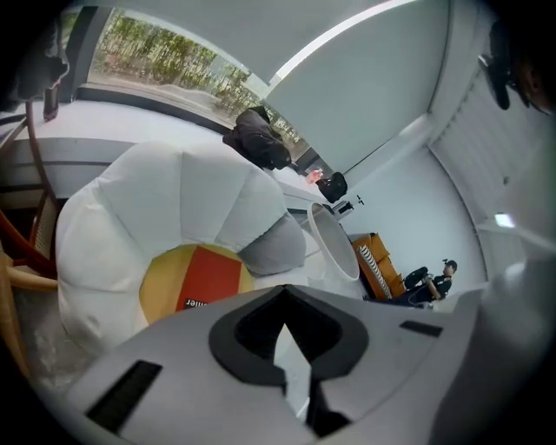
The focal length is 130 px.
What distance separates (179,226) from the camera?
1.256 ft

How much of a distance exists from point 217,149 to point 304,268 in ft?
2.080

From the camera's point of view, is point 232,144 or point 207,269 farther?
point 232,144

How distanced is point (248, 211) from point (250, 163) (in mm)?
192

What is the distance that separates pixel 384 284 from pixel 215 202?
2.902 metres

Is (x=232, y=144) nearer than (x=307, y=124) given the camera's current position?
Yes

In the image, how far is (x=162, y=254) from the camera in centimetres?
32.9

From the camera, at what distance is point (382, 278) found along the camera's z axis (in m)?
1.978

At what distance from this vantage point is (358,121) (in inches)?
34.77

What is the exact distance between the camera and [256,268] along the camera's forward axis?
0.538m

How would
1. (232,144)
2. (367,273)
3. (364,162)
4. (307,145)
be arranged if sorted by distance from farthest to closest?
(367,273), (364,162), (307,145), (232,144)

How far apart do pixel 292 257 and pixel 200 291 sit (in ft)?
1.271

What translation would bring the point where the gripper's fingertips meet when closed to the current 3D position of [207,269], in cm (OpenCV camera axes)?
(-23.7, 9.9, 25.2)

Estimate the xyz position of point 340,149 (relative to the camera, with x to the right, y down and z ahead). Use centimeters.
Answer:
(62.4, -74.9, 119.7)

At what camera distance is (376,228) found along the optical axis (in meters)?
2.402

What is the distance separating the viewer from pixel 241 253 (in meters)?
0.561

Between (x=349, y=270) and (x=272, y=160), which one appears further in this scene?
(x=349, y=270)

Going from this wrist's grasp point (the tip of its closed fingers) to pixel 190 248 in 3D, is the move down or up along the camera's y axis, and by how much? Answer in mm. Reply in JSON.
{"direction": "down", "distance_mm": 45}

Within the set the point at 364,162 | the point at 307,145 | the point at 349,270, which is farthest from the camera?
the point at 364,162

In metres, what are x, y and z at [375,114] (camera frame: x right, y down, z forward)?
(0.881, -0.994, 0.853)

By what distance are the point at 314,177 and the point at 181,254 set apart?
1.364 meters

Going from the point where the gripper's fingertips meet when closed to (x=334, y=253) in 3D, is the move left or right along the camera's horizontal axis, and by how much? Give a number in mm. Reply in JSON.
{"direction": "right", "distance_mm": 448}

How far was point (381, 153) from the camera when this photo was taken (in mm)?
1534

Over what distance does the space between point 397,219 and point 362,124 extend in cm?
218.8

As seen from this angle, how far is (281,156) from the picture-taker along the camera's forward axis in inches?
28.74

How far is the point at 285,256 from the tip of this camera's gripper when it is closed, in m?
0.461

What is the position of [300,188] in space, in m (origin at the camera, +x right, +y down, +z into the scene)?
(0.166, -0.284, 1.110)
